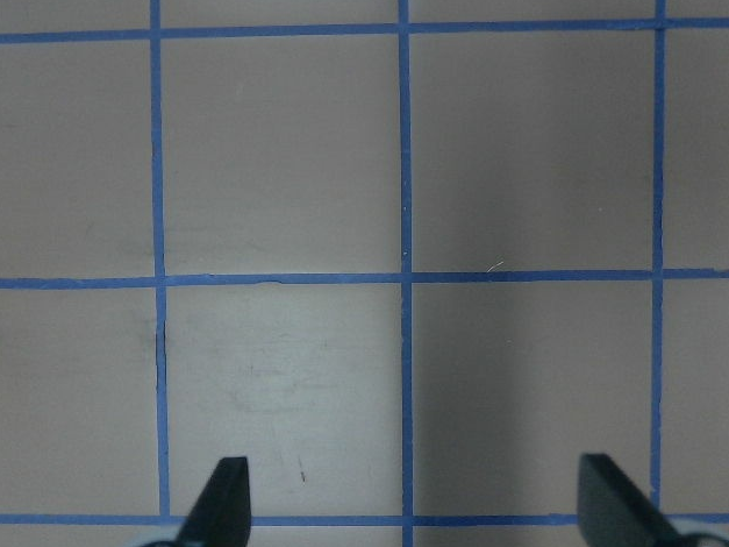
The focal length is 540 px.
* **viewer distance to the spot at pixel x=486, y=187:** 516 mm
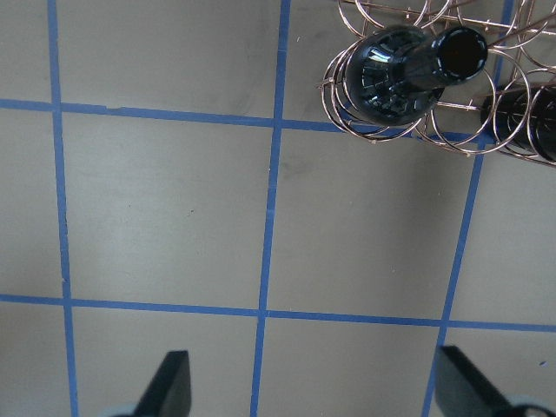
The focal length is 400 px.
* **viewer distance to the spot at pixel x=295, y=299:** 510 mm
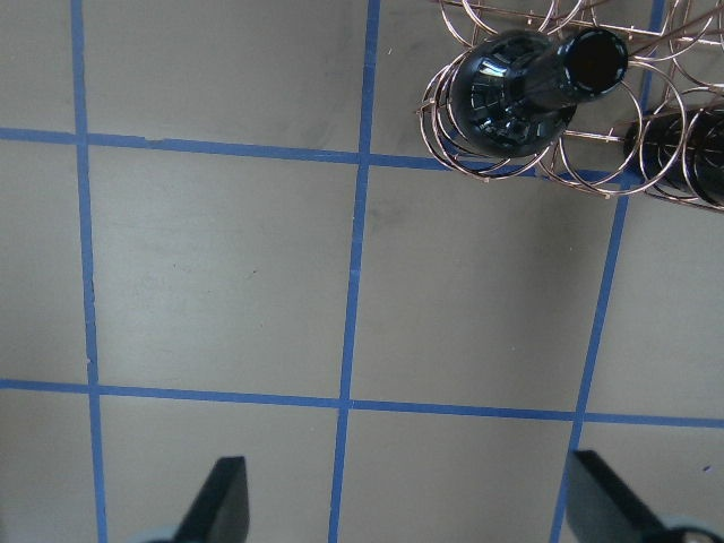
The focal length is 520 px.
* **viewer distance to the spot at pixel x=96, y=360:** 502 mm
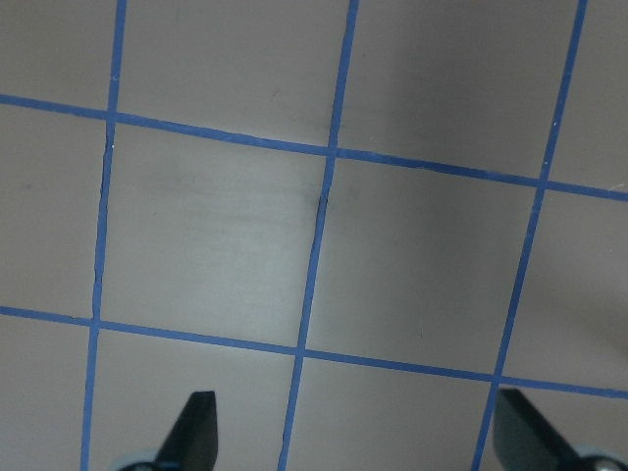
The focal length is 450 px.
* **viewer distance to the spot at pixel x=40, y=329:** 528 mm
